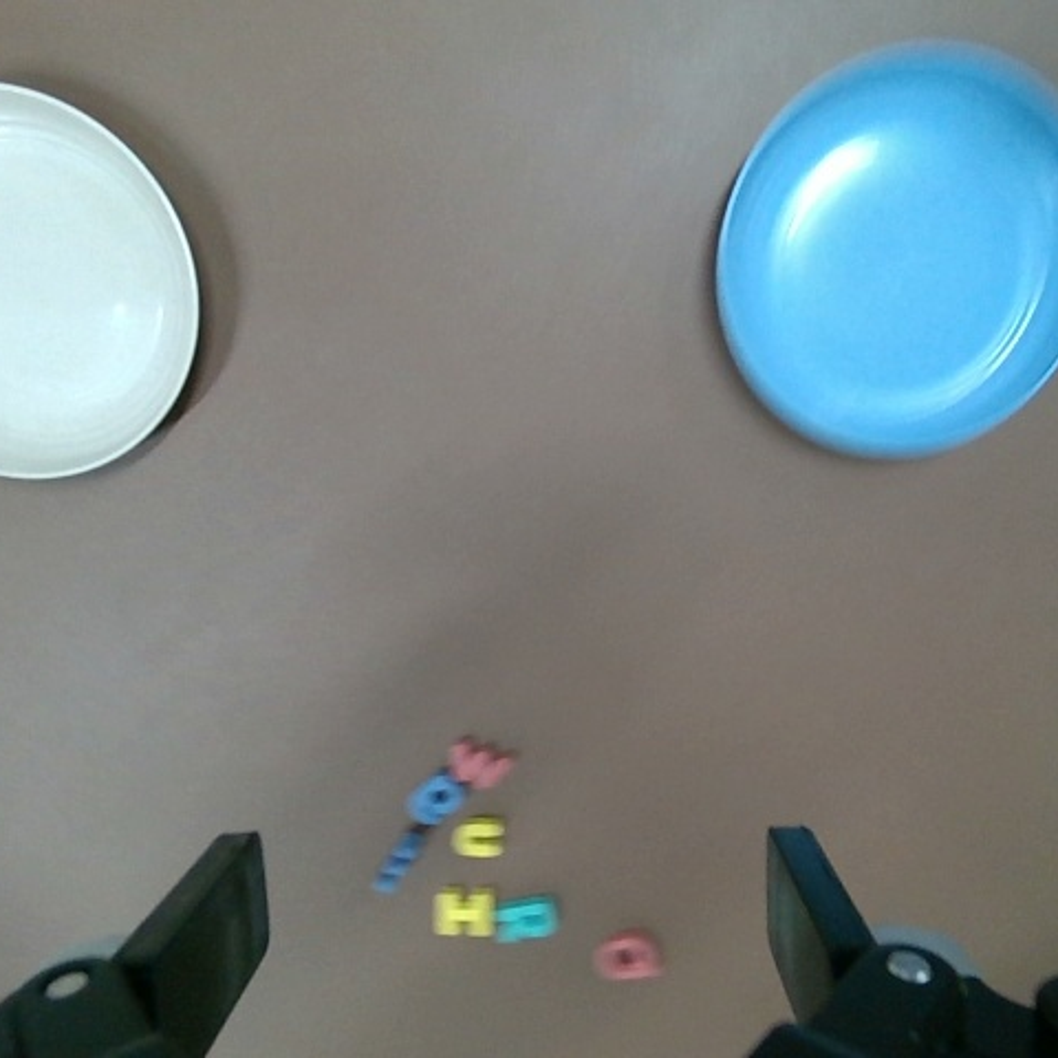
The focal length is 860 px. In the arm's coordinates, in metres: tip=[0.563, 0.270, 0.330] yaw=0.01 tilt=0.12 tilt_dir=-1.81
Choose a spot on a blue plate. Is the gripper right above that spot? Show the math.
Blue plate: at (913, 232)
Going straight down, the gripper lands at: (566, 499)
Error right in the image ≈ 0.185 m
Error up in the image ≈ 0.144 m
Image right, in the arm's axes = (cos(yaw), sin(yaw)) = (cos(0.01), sin(0.01)) = (1.000, 0.010)
Image up, in the arm's axes = (-sin(yaw), cos(yaw)) = (-0.010, 1.000)
Move = error right * image right + error up * image up = 0.185 * (1.000, 0.010) + 0.144 * (-0.010, 1.000) = (0.184, 0.146) m
New position = tip + move = (0.563, 0.270) + (0.184, 0.146) = (0.747, 0.416) m
Distance to move = sqrt(0.184^2 + 0.146^2) = 0.235 m
Lined up (within 0.02 m)? 0.235 >= 0.02, so no
